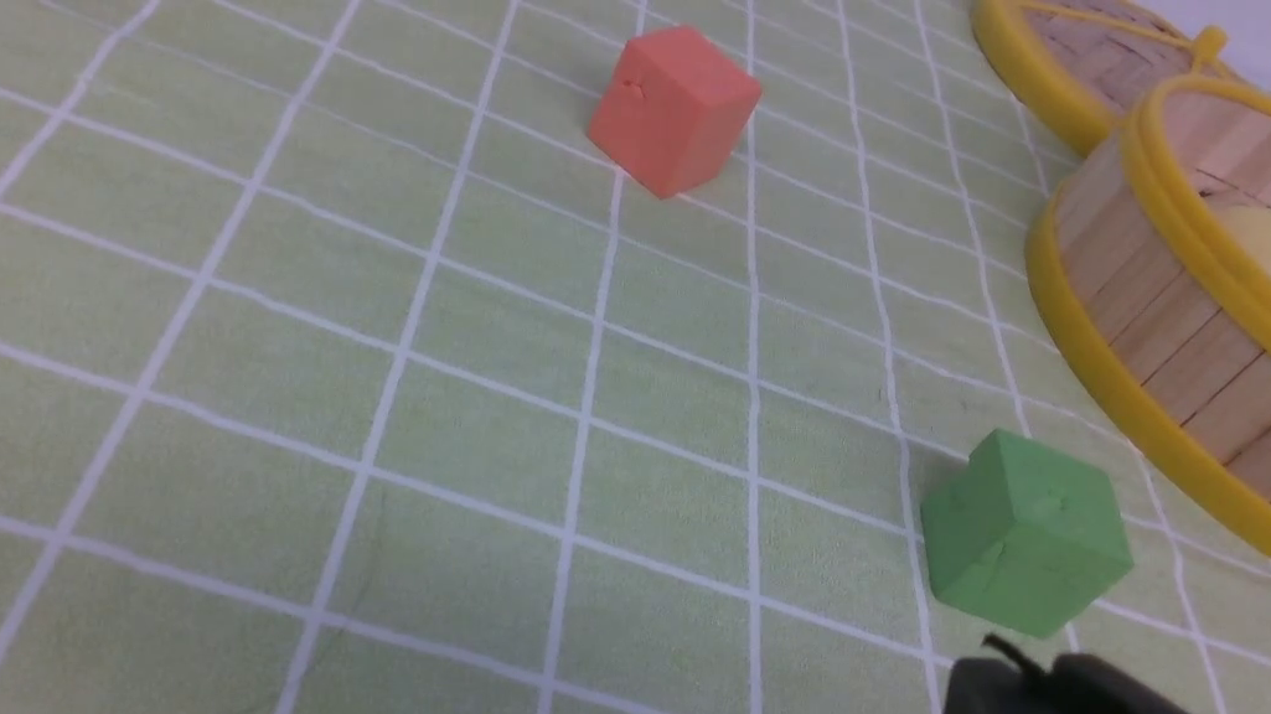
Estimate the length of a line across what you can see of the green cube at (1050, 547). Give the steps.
Physical size ≈ 5.4 cm
Endpoints: (927, 496), (1121, 577)
Apparent size = sqrt((1121 - 927)^2 + (577 - 496)^2) = 210 px
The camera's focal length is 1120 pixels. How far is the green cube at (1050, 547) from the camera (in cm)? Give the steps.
Depth = focal length * physical size / apparent size = 1120 * 5.4 / 210 = 28.8 cm
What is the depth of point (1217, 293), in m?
0.357
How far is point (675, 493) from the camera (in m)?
0.281
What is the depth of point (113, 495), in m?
0.217
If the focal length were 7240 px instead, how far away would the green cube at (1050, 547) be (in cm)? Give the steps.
Depth = focal length * physical size / apparent size = 7240 * 5.4 / 210 = 186.2 cm
